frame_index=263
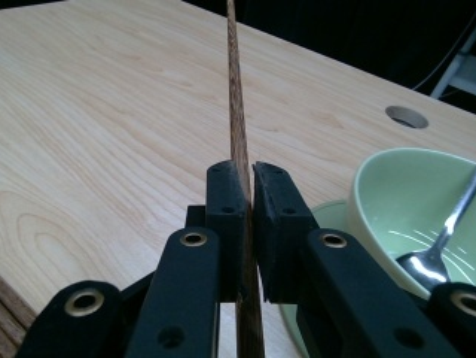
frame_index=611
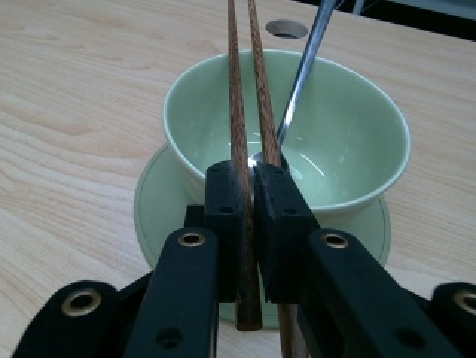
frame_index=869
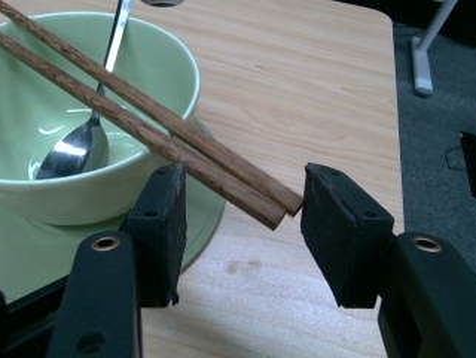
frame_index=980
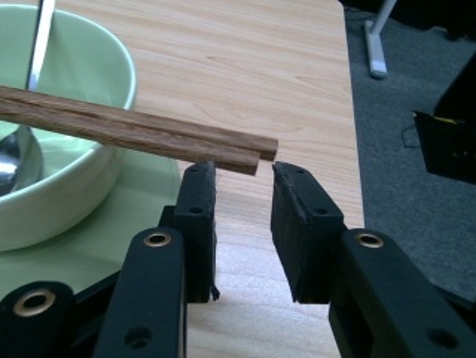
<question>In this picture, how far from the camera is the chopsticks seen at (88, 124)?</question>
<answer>around 9.1 centimeters</answer>
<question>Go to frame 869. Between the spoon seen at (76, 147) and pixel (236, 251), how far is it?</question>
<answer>around 10.0 centimeters</answer>
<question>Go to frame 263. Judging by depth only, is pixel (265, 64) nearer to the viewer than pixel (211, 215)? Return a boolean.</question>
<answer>false</answer>
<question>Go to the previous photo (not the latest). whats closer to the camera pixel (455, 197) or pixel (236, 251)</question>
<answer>pixel (236, 251)</answer>
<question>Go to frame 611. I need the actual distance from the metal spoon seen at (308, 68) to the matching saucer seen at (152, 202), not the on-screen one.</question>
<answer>around 12.6 centimeters</answer>
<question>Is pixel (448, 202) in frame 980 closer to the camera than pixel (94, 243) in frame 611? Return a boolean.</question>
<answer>false</answer>
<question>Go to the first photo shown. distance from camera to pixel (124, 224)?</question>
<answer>around 21.4 centimeters</answer>
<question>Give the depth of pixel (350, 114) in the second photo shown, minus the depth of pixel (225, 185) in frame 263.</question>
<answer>10.5 centimeters</answer>
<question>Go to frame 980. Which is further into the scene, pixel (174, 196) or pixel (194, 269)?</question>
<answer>pixel (174, 196)</answer>
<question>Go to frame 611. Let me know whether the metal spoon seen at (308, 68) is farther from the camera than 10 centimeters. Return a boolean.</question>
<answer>true</answer>
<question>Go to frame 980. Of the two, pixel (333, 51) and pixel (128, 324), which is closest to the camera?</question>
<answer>pixel (128, 324)</answer>
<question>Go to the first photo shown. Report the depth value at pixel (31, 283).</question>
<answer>around 17.5 centimeters</answer>
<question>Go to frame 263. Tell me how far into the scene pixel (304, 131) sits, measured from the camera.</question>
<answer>around 33.5 centimeters</answer>
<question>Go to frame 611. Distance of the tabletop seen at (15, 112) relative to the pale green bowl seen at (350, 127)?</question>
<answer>around 25.5 centimeters</answer>
